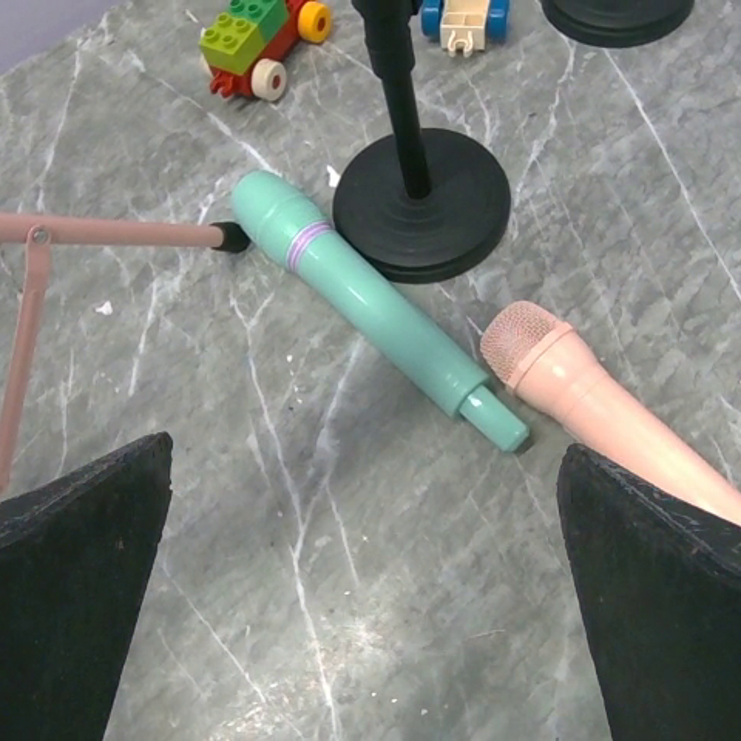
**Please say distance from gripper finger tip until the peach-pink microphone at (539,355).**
209 millimetres

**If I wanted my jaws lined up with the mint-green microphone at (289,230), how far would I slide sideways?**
57 millimetres left

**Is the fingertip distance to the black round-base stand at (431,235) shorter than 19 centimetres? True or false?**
false

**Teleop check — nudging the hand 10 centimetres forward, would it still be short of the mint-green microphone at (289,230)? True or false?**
true

